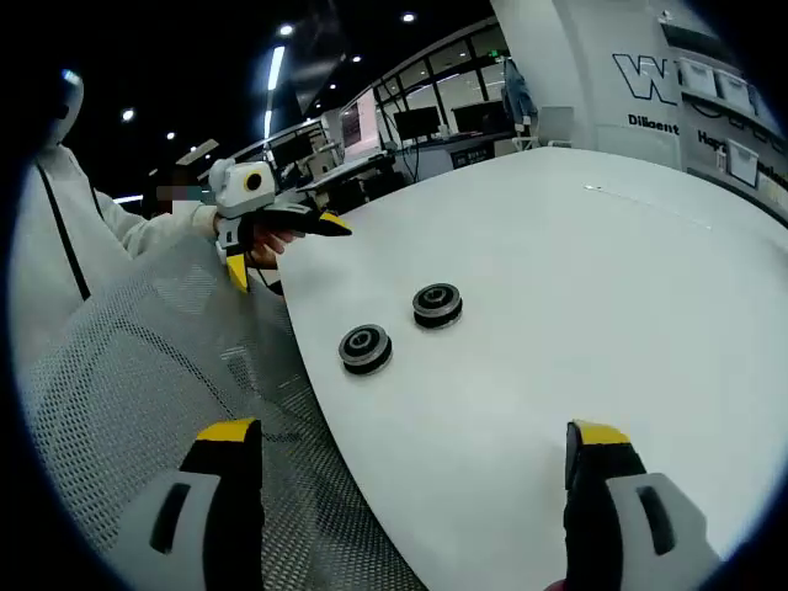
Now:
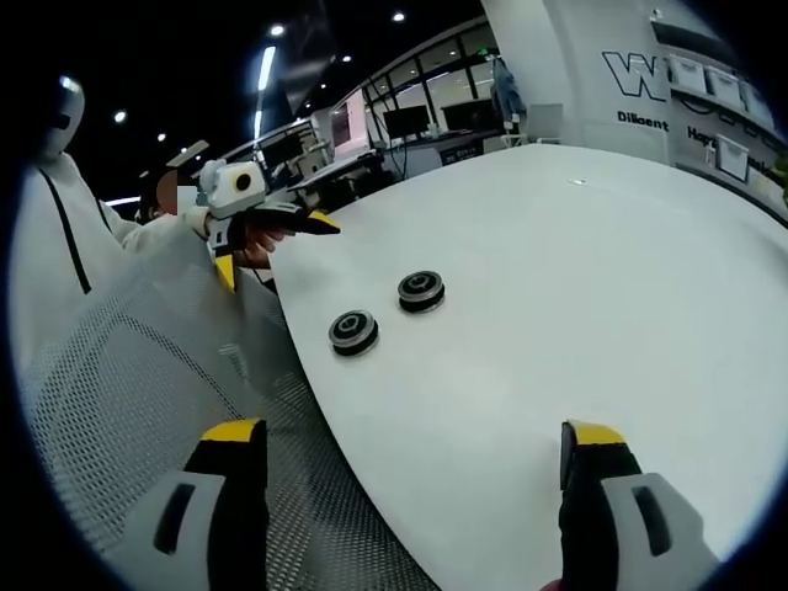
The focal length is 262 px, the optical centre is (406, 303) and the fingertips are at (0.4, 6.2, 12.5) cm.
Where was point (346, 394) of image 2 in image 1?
[356, 412]
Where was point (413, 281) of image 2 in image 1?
[429, 294]
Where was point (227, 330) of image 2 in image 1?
[235, 330]
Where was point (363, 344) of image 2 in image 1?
[376, 362]
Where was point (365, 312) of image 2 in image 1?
[377, 327]
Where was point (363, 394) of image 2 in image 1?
[375, 415]
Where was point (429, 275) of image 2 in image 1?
[446, 288]
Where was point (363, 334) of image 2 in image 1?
[376, 352]
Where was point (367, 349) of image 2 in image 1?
[380, 367]
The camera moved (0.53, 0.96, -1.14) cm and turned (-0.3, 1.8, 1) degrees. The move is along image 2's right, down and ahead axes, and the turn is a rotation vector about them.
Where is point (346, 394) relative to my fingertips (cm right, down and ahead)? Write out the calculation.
Same point in image 1: (356, 412)
Lens distortion: too large to triangulate
Depth ~ 18.3 cm
Right of the camera ~ -4.4 cm
Down from the camera ~ 6.8 cm
From the fingertips = (right, down, depth) - fingertips = (-4.4, 6.8, 18.3) - (0.4, 6.2, 12.5) = (-4.8, 0.6, 5.8) cm
Would closing now pinch that exact spot? no
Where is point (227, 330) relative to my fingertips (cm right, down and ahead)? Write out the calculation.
Same point in image 1: (235, 330)
Lens distortion: too large to triangulate
Depth ~ 21.2 cm
Right of the camera ~ -17.6 cm
Down from the camera ~ 2.7 cm
From the fingertips = (right, down, depth) - fingertips = (-17.6, 2.7, 21.2) - (0.4, 6.2, 12.5) = (-18.0, -3.5, 8.7) cm
Would closing now pinch that exact spot? no
